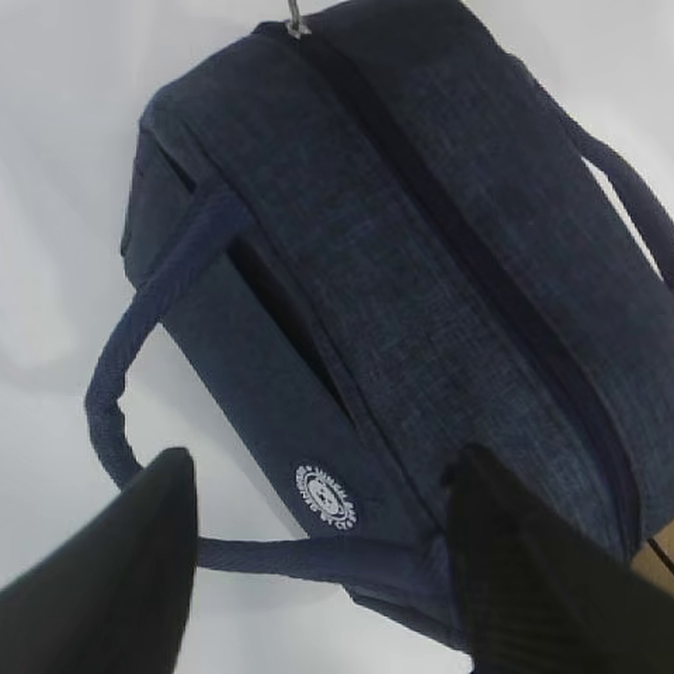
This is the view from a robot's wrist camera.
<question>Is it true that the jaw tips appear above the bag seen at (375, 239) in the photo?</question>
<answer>no</answer>
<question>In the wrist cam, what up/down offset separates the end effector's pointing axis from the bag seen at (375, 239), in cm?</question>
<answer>up 2.4 centimeters</answer>
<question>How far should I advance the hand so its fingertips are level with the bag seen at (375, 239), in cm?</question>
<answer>about 8.2 centimeters</answer>
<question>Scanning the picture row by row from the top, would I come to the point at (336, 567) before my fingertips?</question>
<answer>no</answer>
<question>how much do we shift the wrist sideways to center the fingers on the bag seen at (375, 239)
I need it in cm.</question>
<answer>right 1.5 centimeters</answer>
